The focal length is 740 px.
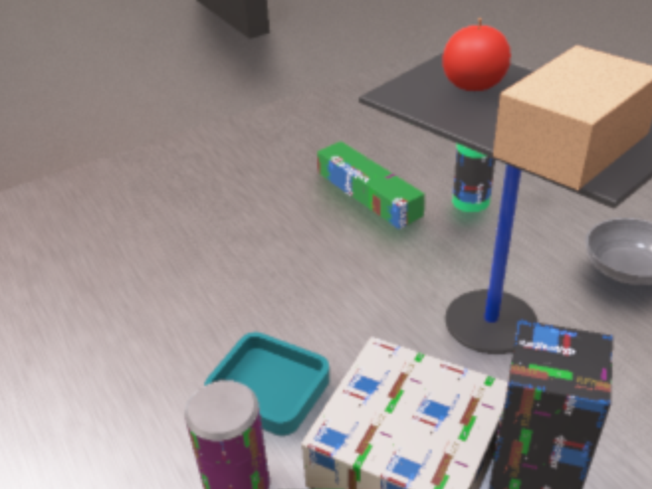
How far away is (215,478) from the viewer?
0.654 meters

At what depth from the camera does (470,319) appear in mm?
875

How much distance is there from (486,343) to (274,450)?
0.891 ft

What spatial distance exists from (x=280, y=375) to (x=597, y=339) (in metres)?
0.358

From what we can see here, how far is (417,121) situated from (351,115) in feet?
1.942

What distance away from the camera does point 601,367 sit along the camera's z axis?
569 millimetres

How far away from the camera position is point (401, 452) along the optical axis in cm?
65.7

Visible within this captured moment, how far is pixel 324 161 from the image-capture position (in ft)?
3.679

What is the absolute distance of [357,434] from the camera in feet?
2.210

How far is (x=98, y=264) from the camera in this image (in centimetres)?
99.8

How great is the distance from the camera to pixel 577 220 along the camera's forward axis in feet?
3.375

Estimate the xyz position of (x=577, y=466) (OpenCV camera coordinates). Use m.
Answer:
(0.200, 0.177, 0.592)

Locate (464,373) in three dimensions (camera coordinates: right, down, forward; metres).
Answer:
(0.135, 0.126, 0.728)

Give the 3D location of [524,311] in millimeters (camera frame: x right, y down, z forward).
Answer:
(232, 80, 882)

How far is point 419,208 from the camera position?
40.74 inches

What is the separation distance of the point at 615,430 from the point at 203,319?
1.563 feet
